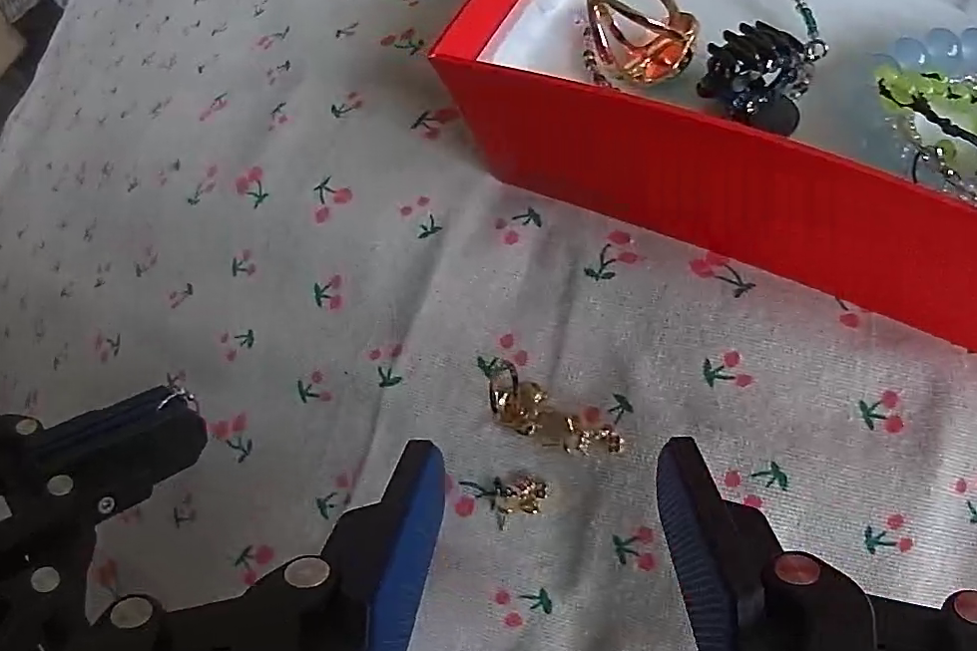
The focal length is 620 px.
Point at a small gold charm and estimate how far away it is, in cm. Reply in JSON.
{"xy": [525, 409], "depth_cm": 15.3}
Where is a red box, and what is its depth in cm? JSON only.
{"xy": [824, 220], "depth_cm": 11.8}
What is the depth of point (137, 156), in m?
0.23
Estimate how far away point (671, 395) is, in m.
0.15
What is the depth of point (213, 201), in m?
0.20
